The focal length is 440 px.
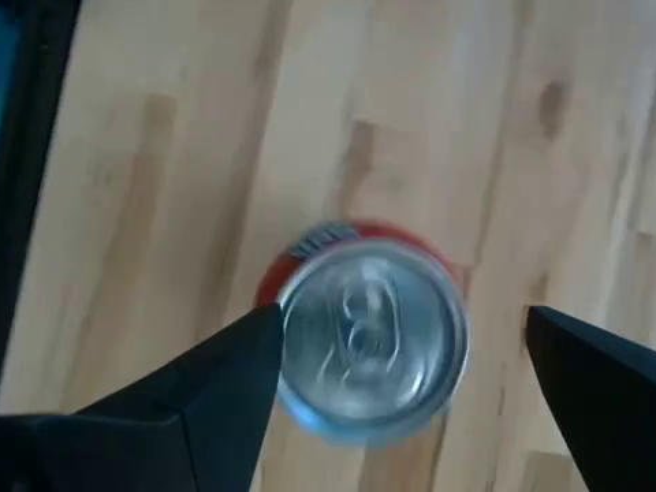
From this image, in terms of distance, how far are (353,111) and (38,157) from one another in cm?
15.4

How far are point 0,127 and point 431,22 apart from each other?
0.219m

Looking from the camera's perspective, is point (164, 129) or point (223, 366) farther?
point (164, 129)

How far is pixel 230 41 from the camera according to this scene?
23.0cm

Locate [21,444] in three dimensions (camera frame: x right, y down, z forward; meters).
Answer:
(-0.024, 0.015, 0.037)

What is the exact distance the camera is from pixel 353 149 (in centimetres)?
23.8

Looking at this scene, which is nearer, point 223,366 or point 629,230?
point 223,366

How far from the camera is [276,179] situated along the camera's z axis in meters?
0.235

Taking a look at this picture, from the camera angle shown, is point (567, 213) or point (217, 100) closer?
point (217, 100)

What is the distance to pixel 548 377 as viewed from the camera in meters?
0.090

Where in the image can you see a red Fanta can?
(368,339)

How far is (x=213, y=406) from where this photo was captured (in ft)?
0.227

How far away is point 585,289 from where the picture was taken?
25.4 centimetres

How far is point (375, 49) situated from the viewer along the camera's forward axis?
237mm

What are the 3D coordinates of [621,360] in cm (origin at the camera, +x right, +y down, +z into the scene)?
(4.9, 1.9, 7.0)

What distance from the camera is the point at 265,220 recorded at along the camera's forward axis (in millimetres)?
235

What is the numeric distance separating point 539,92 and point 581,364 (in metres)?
0.216

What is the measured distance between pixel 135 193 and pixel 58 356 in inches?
3.44
